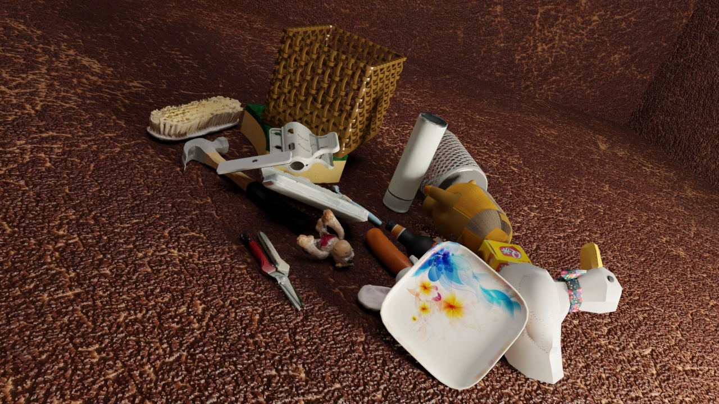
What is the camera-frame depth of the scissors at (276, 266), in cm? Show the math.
Edges: (245, 232), (302, 309)
True span parallel to the image plane ≈ 15.9 cm
Span in the image = √((302 - 245)² + (309 - 232)²) = 96 px
Focal length ≈ 520 px
Distance = focal length × true span / span in the image = 520 × 15.9 / 96 = 86.1 cm
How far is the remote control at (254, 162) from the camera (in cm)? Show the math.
Edges: (216, 168), (291, 156)
True span parallel to the image plane ≈ 14.9 cm
Span in the image = √((291 - 216)² + (168 - 156)²) = 76 px
Distance = focal length × true span / span in the image = 520 × 14.9 / 76 = 101.9 cm
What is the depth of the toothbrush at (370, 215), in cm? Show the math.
Edges: (332, 186), (381, 225)
True span parallel to the image plane ≈ 13.8 cm
Span in the image = √((381 - 332)² + (225 - 186)²) = 63 px
Distance = focal length × true span / span in the image = 520 × 13.8 / 63 = 113.9 cm
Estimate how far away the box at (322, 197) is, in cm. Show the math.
Edges: (261, 172), (368, 216)
True span parallel to the image plane ≈ 23.0 cm
Span in the image = √((368 - 261)² + (216 - 172)²) = 116 px
Distance = focal length × true span / span in the image = 520 × 23.0 / 116 = 103.1 cm
